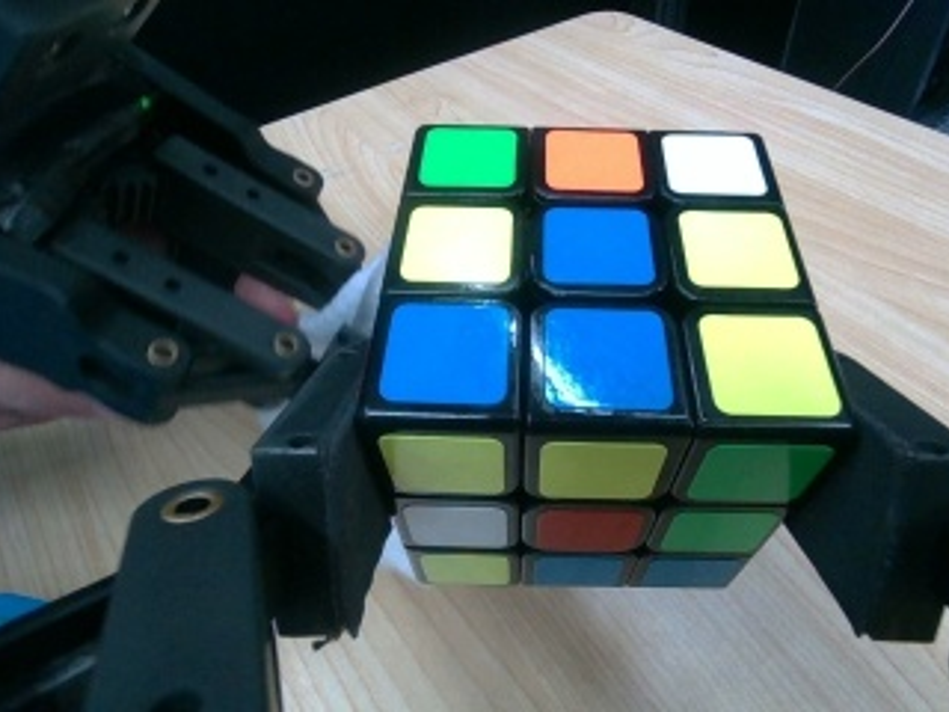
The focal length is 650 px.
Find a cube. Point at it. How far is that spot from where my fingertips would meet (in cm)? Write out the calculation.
Where the fingertips would meet: pixel (569, 393), depth ≈ 11.2 cm
Cube: pixel (603, 369), depth ≈ 6.6 cm
Ahead = object depth - fingertip depth = 6.6 - 11.2 = -4.6 cm
Right of the fingertips ≈ 0.0 cm
Down from the fingertips ≈ -0.5 cm
Distance = √(ahead² + right² + down²) = √((-4.6)² + 0.0² + (-0.5)²) = 4.6 cm
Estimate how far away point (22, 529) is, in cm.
20.9
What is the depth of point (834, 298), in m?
0.26
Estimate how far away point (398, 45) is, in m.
0.51
